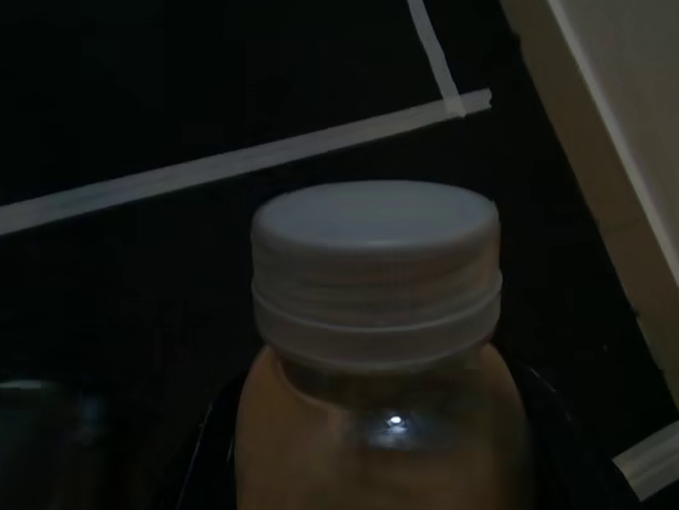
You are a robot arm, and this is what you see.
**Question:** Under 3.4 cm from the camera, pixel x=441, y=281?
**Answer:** no

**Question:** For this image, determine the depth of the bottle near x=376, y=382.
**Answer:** I'd estimate 6.2 cm.

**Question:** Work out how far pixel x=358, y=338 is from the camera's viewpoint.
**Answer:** Somewhere near 6.1 cm.

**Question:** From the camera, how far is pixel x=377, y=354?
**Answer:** 6.1 cm.

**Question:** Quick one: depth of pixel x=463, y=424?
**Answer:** Looks like 6.6 cm.

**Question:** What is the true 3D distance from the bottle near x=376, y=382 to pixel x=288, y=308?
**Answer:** About 1.4 cm, straight-line.

